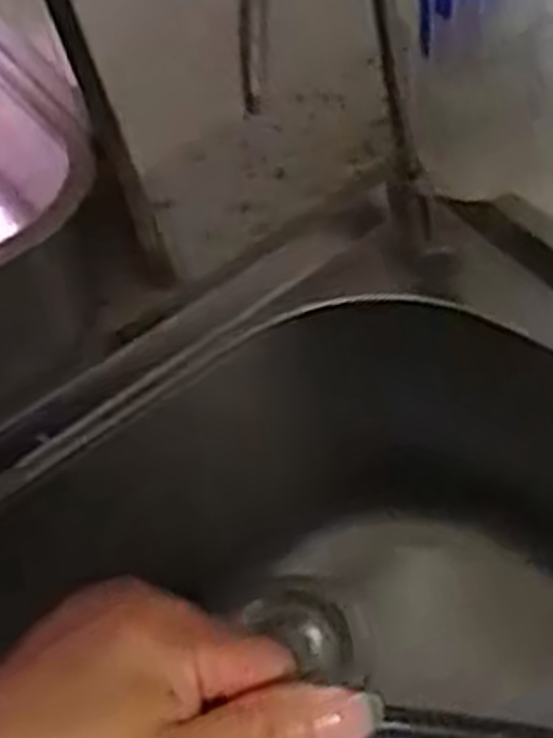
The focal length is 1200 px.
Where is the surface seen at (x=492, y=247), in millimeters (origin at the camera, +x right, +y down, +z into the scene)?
(108, -61, 593)

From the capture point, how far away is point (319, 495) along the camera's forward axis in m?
0.68

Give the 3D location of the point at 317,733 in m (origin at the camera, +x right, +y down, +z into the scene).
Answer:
(0.012, 0.093, 0.326)

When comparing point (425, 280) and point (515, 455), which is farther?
point (515, 455)

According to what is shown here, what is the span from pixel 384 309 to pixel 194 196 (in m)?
0.11

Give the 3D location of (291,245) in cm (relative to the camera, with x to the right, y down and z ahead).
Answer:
(0.8, -6.3, 60.7)

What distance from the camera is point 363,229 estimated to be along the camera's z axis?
24.35 inches

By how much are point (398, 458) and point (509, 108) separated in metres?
0.20

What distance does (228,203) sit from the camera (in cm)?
59.8

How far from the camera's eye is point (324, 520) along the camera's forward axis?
68.4cm

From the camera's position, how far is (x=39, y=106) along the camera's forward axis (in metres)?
0.54

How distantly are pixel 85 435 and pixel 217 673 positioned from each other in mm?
273

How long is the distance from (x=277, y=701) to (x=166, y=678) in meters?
0.03

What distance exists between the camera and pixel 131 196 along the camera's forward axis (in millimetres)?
577

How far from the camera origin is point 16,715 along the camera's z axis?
12.13 inches

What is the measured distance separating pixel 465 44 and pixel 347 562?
0.31 meters

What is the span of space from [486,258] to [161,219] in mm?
160

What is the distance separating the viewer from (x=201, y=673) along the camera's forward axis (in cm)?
32.4

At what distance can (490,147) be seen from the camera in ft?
1.89
